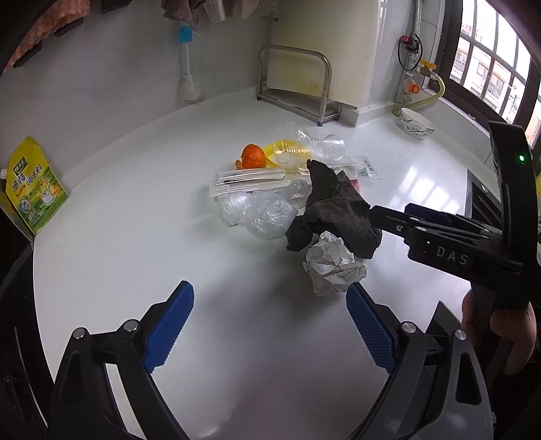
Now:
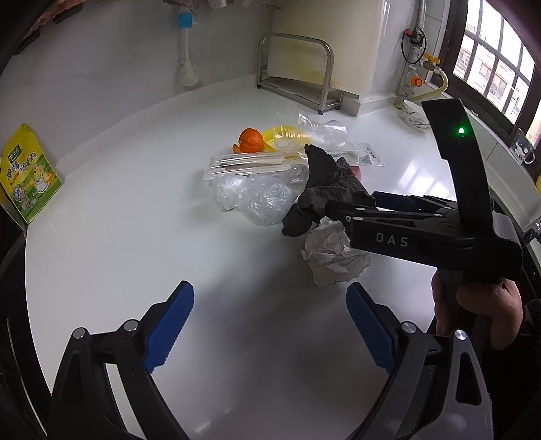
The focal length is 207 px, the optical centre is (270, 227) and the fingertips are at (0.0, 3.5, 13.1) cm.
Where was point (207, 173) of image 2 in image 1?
[212, 190]
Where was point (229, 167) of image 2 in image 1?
[233, 183]
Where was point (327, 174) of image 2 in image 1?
[329, 187]
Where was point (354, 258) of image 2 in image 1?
[351, 270]
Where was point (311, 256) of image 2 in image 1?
[311, 267]
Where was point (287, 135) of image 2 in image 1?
[288, 150]
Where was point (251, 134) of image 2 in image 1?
[253, 150]
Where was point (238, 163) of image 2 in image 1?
[241, 180]
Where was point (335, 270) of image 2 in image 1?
[333, 282]
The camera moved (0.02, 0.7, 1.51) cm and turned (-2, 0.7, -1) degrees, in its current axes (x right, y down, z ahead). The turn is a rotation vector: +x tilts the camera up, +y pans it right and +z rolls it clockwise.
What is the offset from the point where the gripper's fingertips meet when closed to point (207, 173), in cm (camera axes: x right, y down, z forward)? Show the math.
In image 1: (212, 190)
Lens distortion: small
With the camera's turn undone = (212, 190) rotated by (2, -0.7, 1) degrees = (210, 181)
Parallax in y = 181 − 173 = 8 px, too small to triangulate
Estimated depth ≈ 24.1 cm
Right of the camera ≈ -7.8 cm
Down from the camera ≈ -6.6 cm
From the fingertips = (right, down, depth) − fingertips = (-7.8, -6.6, 24.1) − (0.0, 3.5, 13.1) = (-7.8, -10.1, 11.0) cm
Between the fingers? no
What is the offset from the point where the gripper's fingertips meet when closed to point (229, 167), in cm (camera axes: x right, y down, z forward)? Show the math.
In image 1: (233, 183)
Lens distortion: small
With the camera's turn undone = (233, 183) rotated by (2, -0.7, 1) degrees = (231, 175)
Parallax in y = 175 − 167 = 8 px, too small to triangulate
Estimated depth ≈ 25.1 cm
Right of the camera ≈ -5.2 cm
Down from the camera ≈ -7.6 cm
From the fingertips = (right, down, depth) − fingertips = (-5.2, -7.6, 25.1) − (0.0, 3.5, 13.1) = (-5.2, -11.1, 12.0) cm
Between the fingers? no
